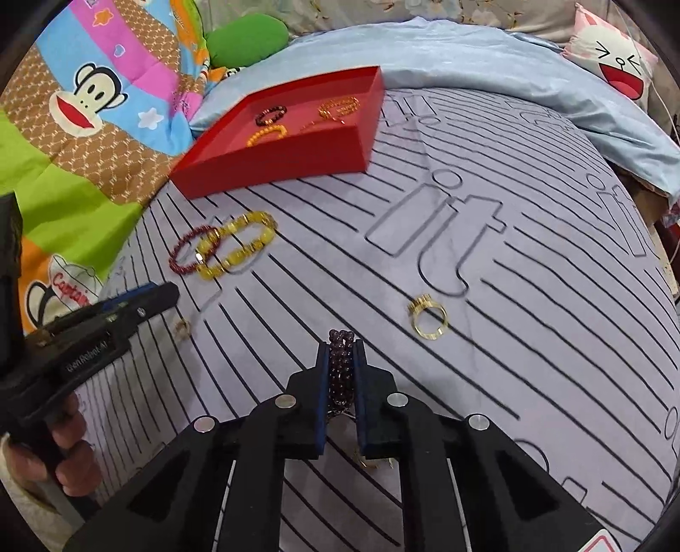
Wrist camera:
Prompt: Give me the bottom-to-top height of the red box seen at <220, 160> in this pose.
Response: 49 mm

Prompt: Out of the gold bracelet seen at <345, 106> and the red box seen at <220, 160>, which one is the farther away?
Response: the gold bracelet

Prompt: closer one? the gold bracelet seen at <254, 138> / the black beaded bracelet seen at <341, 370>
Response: the black beaded bracelet

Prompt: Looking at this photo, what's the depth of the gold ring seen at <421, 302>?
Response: 150 mm

